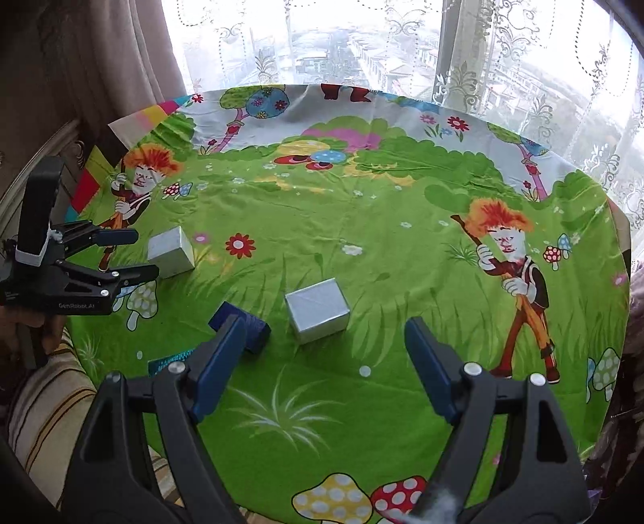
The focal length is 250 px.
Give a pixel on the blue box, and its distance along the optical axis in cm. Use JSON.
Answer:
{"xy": [258, 329], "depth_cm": 19.3}

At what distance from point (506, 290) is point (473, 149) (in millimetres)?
272

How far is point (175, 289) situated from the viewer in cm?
24.2

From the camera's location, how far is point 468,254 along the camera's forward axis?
257mm

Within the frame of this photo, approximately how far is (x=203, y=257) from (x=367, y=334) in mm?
202

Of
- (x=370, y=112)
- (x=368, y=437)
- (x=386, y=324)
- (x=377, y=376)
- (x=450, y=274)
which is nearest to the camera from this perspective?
(x=368, y=437)

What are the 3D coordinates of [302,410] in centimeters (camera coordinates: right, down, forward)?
(-1.9, 13.1, 17.2)

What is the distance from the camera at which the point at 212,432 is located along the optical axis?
0.156m

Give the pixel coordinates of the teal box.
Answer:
(169, 359)

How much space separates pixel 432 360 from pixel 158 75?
0.666 meters

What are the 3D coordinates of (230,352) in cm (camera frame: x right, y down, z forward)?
(-4.1, 4.4, 9.4)

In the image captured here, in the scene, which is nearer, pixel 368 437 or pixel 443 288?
pixel 368 437

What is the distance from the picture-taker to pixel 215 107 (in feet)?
1.539

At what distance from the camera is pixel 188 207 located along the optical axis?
1.056ft

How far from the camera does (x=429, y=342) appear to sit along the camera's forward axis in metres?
0.091

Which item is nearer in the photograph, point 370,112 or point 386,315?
point 386,315

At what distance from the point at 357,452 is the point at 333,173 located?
33.9cm

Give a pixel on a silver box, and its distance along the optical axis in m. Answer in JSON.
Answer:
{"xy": [317, 310], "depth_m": 0.183}

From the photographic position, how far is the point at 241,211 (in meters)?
0.309

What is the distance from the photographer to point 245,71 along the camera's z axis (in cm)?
45.9
